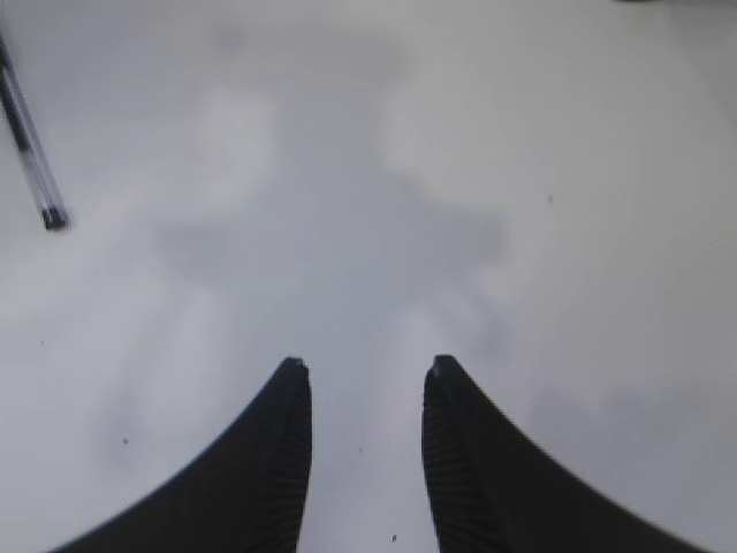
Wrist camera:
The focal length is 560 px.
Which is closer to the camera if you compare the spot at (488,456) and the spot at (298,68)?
The spot at (488,456)
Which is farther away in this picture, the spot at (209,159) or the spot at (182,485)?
The spot at (209,159)
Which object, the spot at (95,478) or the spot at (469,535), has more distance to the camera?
The spot at (95,478)
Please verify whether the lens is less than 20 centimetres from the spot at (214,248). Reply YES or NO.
NO
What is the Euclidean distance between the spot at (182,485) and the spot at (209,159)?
Approx. 22.0 centimetres
